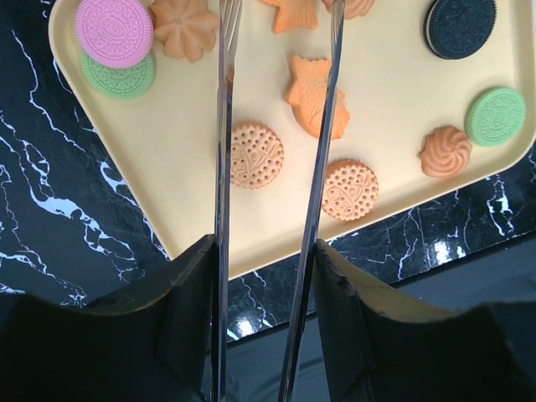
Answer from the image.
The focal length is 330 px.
For the black round cookie at (458, 25) versus the fish-shaped cookie at (306, 96) in the camera frame, the vertical direction is up.
The gripper is, relative to the black round cookie at (458, 25) in this image, on the left.
Compared with the jaws, the orange cookie at (350, 186) is further to the right in the image.
To get the fish-shaped cookie at (306, 96) to the position of the orange cookie at (350, 186), move it in camera terms 0.04 metres to the right, 0.06 metres down and 0.03 metres forward.
The horizontal direction the fish-shaped cookie at (306, 96) must move in the image to reach the tray at (404, 92) is right.
The vertical direction in the picture that takes the tray at (404, 92) to the orange cookie at (350, 186) is down.
